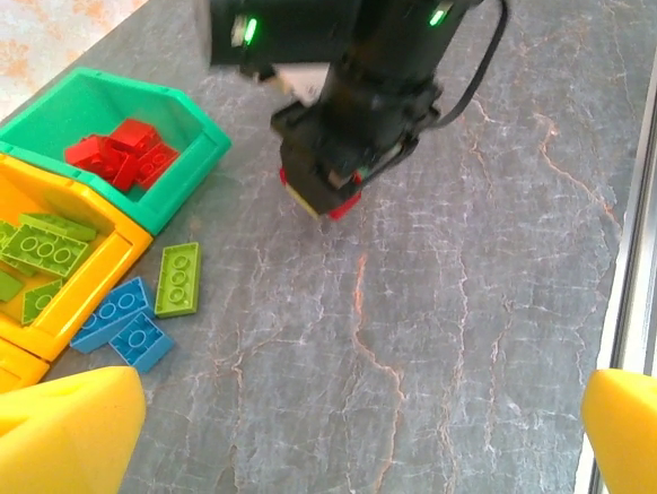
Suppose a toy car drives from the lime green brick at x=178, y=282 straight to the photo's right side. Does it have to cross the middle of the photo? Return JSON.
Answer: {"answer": "yes"}
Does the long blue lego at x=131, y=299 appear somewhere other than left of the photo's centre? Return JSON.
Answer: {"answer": "no"}
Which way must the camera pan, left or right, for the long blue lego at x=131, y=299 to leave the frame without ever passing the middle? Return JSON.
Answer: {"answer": "right"}
